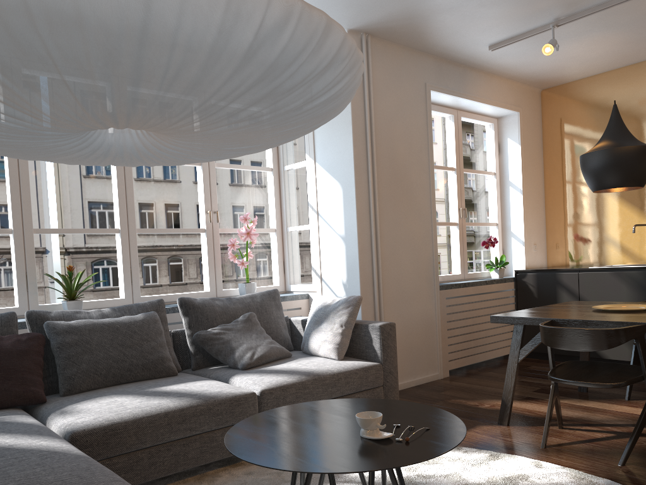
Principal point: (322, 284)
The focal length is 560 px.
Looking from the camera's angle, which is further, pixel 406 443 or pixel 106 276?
pixel 106 276

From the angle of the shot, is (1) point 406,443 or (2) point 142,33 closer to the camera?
(2) point 142,33

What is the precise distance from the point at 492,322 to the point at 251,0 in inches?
109

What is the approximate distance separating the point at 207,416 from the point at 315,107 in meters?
1.73

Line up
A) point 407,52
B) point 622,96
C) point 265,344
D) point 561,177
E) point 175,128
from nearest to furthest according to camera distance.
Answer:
point 175,128, point 265,344, point 407,52, point 622,96, point 561,177

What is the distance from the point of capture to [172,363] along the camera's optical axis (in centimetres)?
333

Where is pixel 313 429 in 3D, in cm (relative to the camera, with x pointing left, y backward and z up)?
(3, -199, -52)

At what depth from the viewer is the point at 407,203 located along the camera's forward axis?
459 centimetres

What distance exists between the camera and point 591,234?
5.70 metres

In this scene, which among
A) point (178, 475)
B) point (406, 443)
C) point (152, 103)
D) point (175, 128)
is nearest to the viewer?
point (152, 103)

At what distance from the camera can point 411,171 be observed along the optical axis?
463 centimetres

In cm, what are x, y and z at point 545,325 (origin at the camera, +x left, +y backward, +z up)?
(-118, -296, -22)

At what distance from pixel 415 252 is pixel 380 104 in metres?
1.22

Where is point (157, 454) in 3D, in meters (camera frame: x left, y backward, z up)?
(0.77, -2.59, -0.79)

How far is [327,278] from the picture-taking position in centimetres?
453

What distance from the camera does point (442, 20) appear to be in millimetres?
4094

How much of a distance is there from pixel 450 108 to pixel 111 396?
408 cm

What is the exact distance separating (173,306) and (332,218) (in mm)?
1406

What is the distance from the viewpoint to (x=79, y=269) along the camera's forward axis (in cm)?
5029

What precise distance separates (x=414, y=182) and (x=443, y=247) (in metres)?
46.2

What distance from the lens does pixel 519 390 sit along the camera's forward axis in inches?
169

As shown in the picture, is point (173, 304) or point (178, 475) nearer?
point (178, 475)

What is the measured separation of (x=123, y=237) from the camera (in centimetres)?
402
